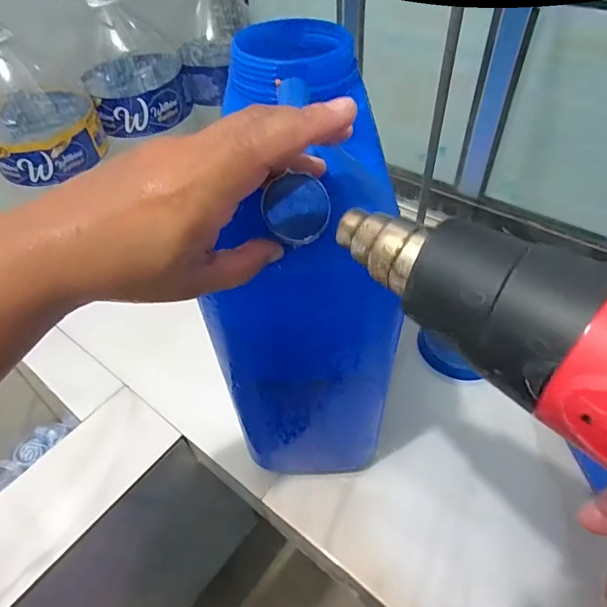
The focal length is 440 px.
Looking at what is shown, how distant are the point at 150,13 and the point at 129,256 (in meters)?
0.820

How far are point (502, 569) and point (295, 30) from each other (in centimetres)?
60.7

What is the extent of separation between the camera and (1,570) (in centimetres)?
50.0

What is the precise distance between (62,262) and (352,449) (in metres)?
0.405

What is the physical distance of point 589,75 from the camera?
0.600 m

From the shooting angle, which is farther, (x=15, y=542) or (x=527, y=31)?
(x=527, y=31)

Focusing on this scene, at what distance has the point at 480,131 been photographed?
728 mm

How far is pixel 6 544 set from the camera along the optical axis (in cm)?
52.1

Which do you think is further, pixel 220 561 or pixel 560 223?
pixel 220 561

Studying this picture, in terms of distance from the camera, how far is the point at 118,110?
72.0cm

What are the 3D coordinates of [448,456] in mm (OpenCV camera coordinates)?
(187, 198, 565)

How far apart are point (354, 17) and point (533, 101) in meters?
0.328

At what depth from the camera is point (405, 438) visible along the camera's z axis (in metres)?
0.589

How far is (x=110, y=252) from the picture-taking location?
20.8cm

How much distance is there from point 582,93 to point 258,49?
1.547ft

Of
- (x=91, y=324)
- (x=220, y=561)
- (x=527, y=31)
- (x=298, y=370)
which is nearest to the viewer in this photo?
(x=298, y=370)

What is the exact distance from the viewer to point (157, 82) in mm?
751

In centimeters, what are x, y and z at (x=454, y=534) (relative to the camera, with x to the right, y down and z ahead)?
(17.6, 26.9, 51.1)

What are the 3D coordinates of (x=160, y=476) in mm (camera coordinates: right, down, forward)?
(-225, 273, 690)

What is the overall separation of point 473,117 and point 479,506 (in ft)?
1.925

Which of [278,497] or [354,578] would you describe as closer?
[354,578]

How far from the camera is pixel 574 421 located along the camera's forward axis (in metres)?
0.152

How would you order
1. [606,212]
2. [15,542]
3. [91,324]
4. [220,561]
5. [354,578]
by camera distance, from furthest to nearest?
[220,561], [91,324], [606,212], [15,542], [354,578]
